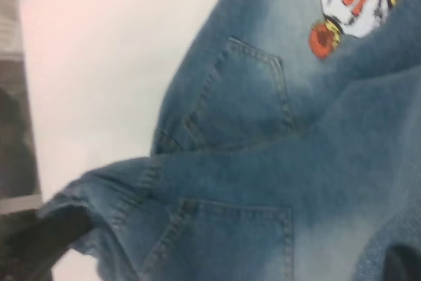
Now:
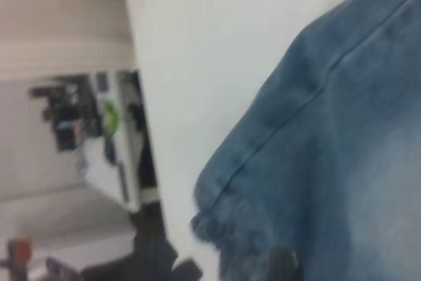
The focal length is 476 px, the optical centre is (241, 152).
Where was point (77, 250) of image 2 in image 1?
out of view
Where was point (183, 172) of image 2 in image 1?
[71, 127]
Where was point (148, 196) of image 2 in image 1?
[5, 205]
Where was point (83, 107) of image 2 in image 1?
out of view
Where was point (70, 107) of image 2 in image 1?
out of view
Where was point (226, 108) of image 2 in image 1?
[124, 50]
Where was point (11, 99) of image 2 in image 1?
out of view
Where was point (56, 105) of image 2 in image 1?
out of view
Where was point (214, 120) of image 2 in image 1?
[110, 65]
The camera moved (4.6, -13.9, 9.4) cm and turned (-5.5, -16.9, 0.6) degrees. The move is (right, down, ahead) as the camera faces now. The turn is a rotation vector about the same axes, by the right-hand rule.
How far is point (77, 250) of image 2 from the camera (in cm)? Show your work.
Same point in image 1: out of view, so can't triangulate
Depth ≈ 247.7 cm
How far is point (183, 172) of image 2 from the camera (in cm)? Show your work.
Same point in image 1: (71, 127)
Lens distortion: small
Corrected for the turn = (71, 127) rotated by (5.5, 16.9, -0.6) degrees = (217, 84)
Parallax in y = 84 - 172 = -88 px
Pixels from centre = 84 - 152 = -68 px
Depth = (focal length · move down - pixels from centre · move ahead) / parallax = (476 · (-13.9) - (-68) · 9.4) / (-88) = (-6616.4 - (-639.2)) / (-88) = -5977.2 / (-88) = 67.9 cm
